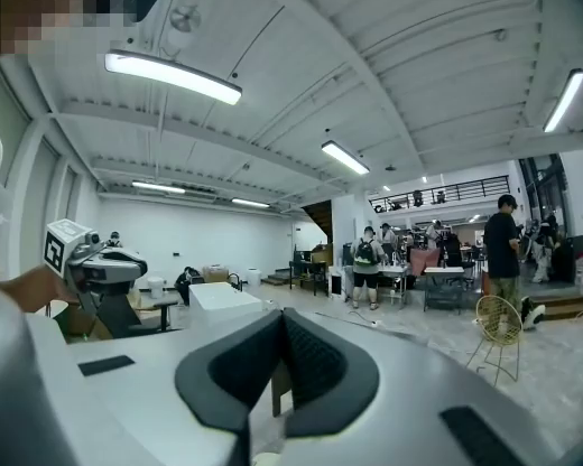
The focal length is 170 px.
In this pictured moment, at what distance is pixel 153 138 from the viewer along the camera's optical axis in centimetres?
187.4

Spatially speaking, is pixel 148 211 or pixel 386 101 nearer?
pixel 386 101

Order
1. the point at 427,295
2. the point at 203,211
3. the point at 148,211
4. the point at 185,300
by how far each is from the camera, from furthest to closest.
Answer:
the point at 203,211 > the point at 148,211 > the point at 185,300 > the point at 427,295

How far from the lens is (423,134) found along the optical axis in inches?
75.67

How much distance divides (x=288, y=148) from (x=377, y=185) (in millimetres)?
2209

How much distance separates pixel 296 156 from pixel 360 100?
4.869ft

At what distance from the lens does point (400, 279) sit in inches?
118.61

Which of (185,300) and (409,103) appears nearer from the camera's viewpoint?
(409,103)

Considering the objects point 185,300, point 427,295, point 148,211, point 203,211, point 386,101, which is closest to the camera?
point 386,101

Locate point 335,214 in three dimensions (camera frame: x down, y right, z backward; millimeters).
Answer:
(-485, 1171, -4344)

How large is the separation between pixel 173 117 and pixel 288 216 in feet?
15.410

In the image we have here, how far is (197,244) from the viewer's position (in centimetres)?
442.3

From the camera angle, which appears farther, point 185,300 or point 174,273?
point 174,273

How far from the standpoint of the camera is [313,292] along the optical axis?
14.152ft

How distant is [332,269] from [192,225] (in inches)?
154.66

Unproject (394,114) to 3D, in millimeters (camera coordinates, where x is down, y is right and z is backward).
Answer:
(-1311, 1158, -1469)

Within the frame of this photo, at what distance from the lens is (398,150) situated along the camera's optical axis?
242.5 centimetres

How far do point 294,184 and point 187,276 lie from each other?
10.581 feet

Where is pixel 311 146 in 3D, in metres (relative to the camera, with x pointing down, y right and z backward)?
(-1.393, 0.320, -2.497)

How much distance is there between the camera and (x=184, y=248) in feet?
13.710

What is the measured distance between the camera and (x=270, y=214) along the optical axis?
5.626 metres

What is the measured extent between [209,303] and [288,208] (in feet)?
12.567

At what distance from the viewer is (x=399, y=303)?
2875mm
